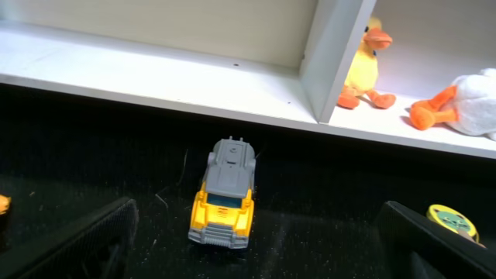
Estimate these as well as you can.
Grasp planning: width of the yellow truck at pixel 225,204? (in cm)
4.9 centimeters
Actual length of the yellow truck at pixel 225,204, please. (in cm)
10.8 centimeters
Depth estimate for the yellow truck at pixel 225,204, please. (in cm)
23.5 centimeters
